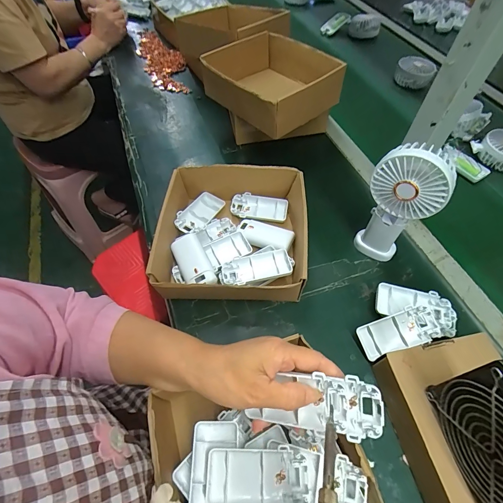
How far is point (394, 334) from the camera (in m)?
0.374
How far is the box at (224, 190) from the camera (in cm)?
45.3
